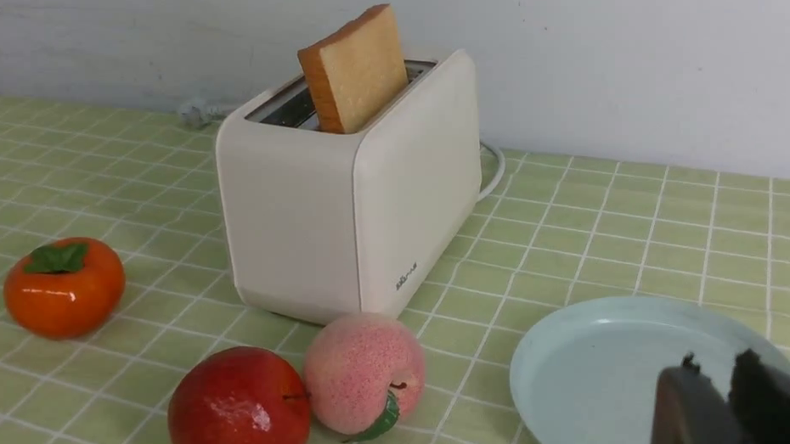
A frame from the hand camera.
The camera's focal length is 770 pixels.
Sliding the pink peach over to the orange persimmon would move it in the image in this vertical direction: up.
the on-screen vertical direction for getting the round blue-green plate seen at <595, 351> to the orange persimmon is up
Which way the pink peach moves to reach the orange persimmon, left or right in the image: left.
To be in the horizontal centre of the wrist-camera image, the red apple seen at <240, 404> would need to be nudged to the right.
